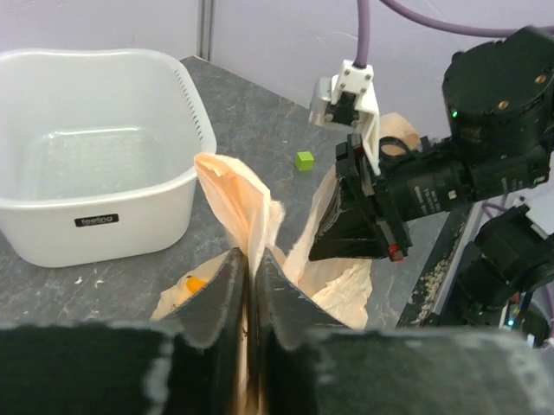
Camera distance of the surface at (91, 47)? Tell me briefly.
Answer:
0.696 m from the camera.
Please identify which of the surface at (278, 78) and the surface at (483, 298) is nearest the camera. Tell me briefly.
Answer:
Closer: the surface at (483, 298)
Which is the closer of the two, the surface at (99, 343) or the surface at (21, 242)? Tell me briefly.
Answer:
the surface at (99, 343)
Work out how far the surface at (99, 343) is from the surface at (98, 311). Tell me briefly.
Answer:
About 0.457 m, straight-line.
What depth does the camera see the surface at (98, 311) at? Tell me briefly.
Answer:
Looks like 0.429 m.
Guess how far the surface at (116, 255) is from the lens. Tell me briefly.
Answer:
Roughly 0.466 m.
